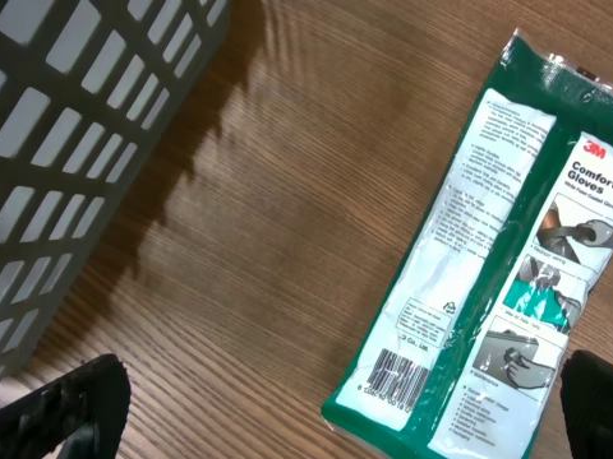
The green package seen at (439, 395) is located 200 mm from the end effector's fingertips.
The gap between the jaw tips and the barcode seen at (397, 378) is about 187 mm.
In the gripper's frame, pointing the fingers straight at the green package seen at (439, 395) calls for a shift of 61 mm right and 144 mm down.
